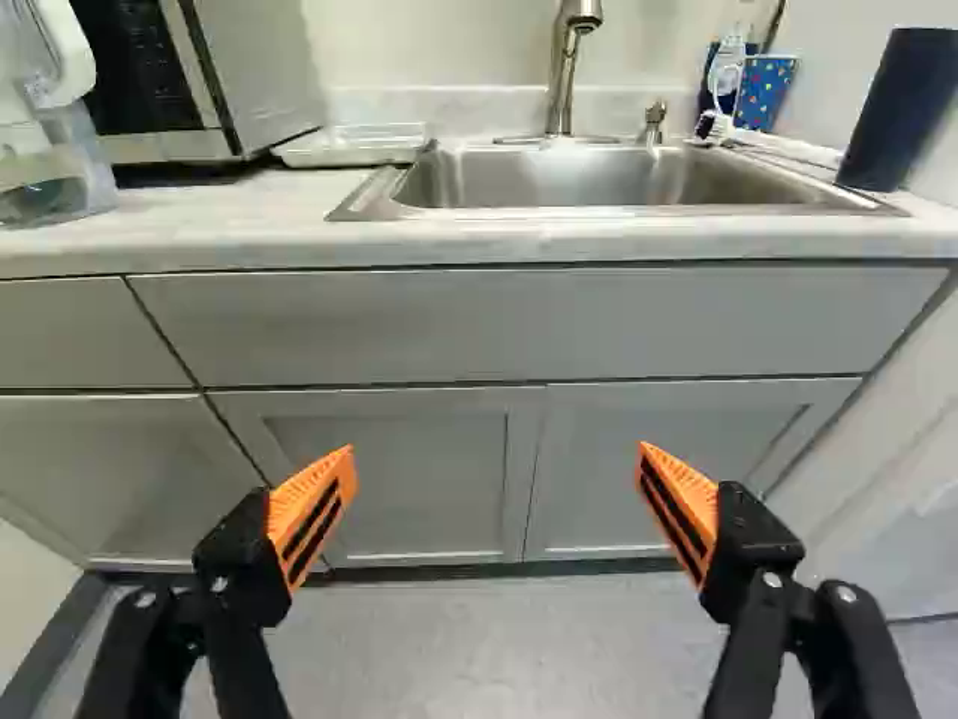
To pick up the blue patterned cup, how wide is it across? approx. 8 cm
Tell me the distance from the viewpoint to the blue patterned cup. approx. 61 cm
